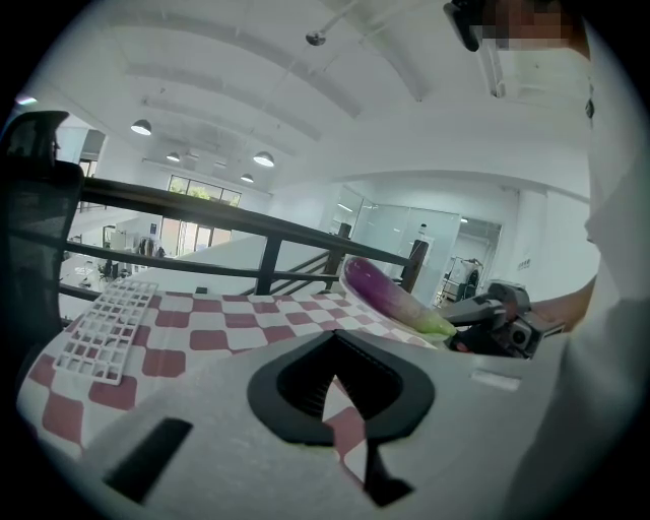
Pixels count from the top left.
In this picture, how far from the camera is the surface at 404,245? ~365cm
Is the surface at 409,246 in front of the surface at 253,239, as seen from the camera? Nope
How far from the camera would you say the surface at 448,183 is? ~265cm
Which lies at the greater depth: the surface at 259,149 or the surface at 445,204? The surface at 259,149
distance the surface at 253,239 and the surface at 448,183 ~389cm
